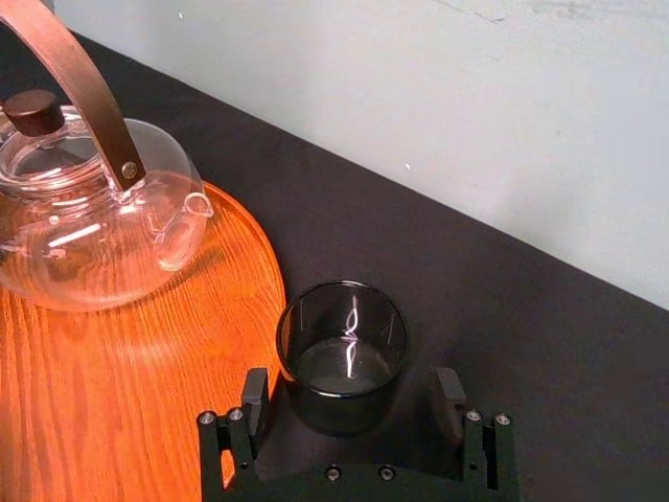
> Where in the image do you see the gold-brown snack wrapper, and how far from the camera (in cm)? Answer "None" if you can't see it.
None
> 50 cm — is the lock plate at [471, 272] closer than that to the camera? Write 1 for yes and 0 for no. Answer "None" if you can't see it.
None
